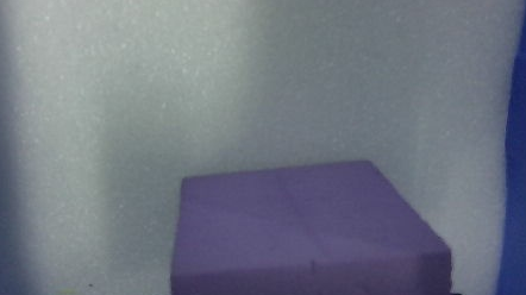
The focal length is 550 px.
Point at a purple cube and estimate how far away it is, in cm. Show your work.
Location: (311, 278)
Opposite edges: (171, 284), (450, 284)
Size in the image = 450 - 171 = 279 px
Real size ~ 6.5 cm
Distance from the camera = focal length * real size / size in the image = 550 * 6.5 / 279 = 12.8 cm
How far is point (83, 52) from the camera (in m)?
0.170
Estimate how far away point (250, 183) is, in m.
0.176
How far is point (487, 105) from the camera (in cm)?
18.6
